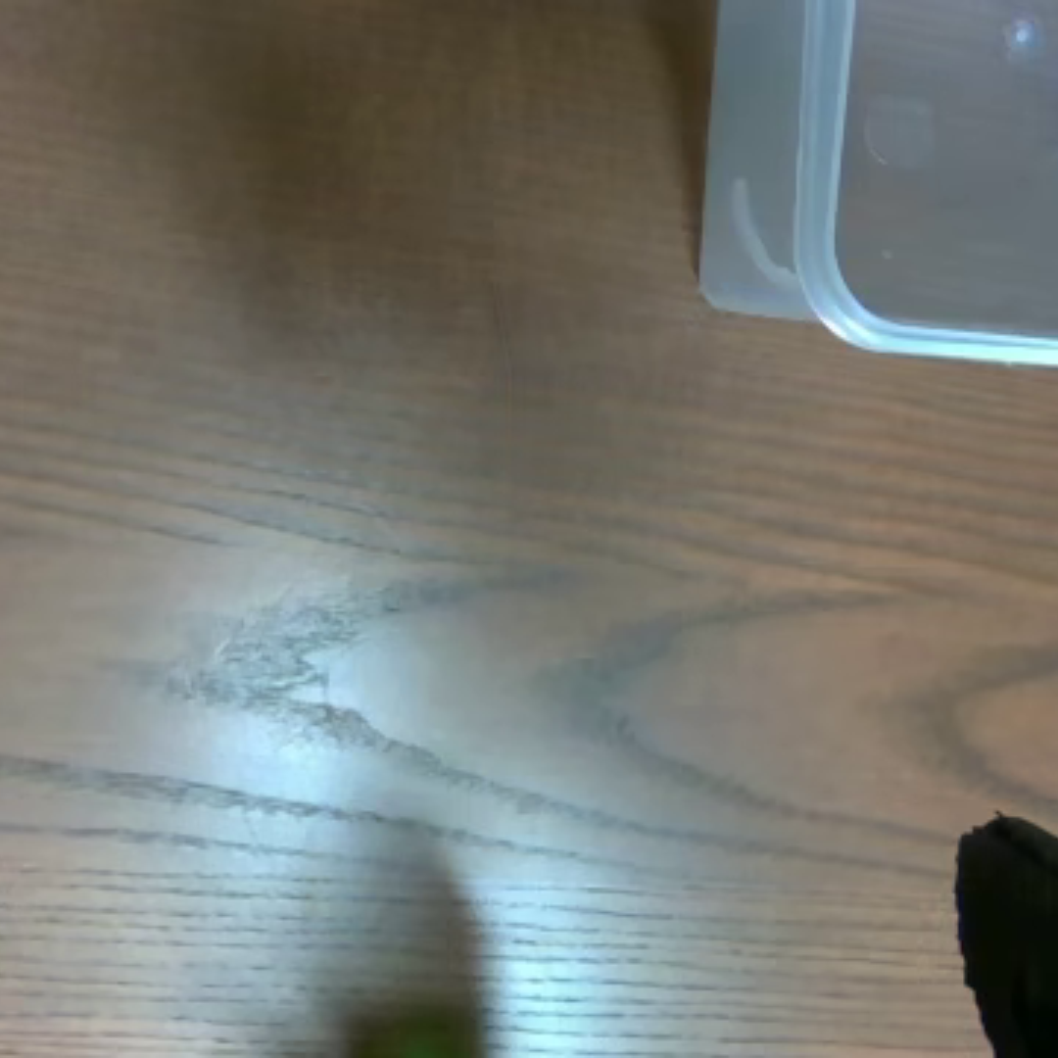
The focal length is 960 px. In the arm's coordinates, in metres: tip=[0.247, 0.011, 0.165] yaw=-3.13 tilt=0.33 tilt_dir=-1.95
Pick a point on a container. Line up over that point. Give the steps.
Container: at (936, 218)
Where the gripper would land: (417, 554)
Error right in the image ≈ 0.146 m
Error up in the image ≈ 0.095 m
Image right, in the arm's axes = (cos(yaw), sin(yaw)) = (cos(-3.13), sin(-3.13)) = (-1.000, -0.012)
Image up, in the arm's axes = (-sin(yaw), cos(yaw)) = (0.012, -1.000)
Move = error right * image right + error up * image up = 0.146 * (-1.000, -0.012) + 0.095 * (0.012, -1.000) = (-0.145, -0.097) m
New position = tip + move = (0.247, 0.011) + (-0.145, -0.097) = (0.102, -0.086) m
Length of the move = sqrt((-0.145)^2 + (-0.097)^2) = 0.174 m
Lined up already (within 0.02 m)? 0.174 >= 0.02, so no
